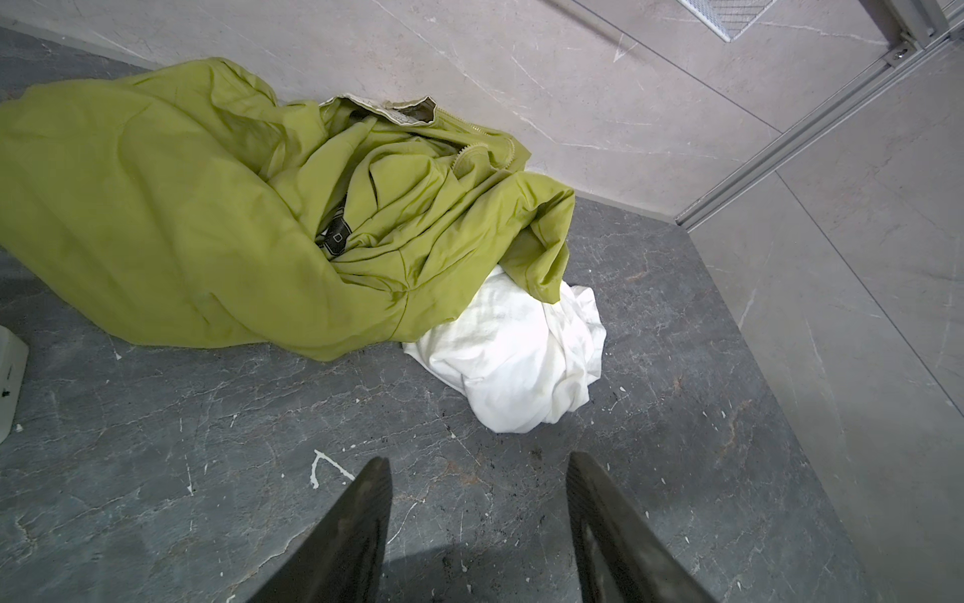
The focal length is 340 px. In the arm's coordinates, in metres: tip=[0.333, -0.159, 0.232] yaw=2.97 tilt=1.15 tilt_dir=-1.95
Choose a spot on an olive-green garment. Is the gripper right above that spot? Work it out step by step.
Olive-green garment: pixel (175, 187)
Going straight down, the gripper lands at: (354, 529)
Offset right in the image ~ -0.178 m
Offset up in the image ~ 0.187 m
Image right, in the arm's axes = (cos(yaw), sin(yaw)) = (cos(2.97), sin(2.97)) = (-0.985, 0.171)
Image up, in the arm's axes = (-sin(yaw), cos(yaw)) = (-0.171, -0.985)
Move = offset right * image right + offset up * image up = -0.178 * (-0.985, 0.171) + 0.187 * (-0.171, -0.985) = (0.143, -0.215) m
Target = tip + move = (0.333, -0.159) + (0.143, -0.215) = (0.476, -0.374) m
Length of the move = sqrt(0.143**2 + (-0.215)**2) = 0.258 m
Lined up (within 0.02 m)? 0.258 >= 0.02, so no
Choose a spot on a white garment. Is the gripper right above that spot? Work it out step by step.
White garment: pixel (517, 353)
Going straight down, the gripper lands at: (354, 529)
Offset right in the image ~ 0.118 m
Offset up in the image ~ 0.136 m
Image right, in the arm's axes = (cos(yaw), sin(yaw)) = (cos(2.97), sin(2.97)) = (-0.985, 0.171)
Image up, in the arm's axes = (-sin(yaw), cos(yaw)) = (-0.171, -0.985)
Move = offset right * image right + offset up * image up = 0.118 * (-0.985, 0.171) + 0.136 * (-0.171, -0.985) = (-0.139, -0.114) m
Target = tip + move = (0.333, -0.159) + (-0.139, -0.114) = (0.194, -0.273) m
Length of the move = sqrt((-0.139)**2 + (-0.114)**2) = 0.180 m
Lined up (within 0.02 m)? 0.180 >= 0.02, so no
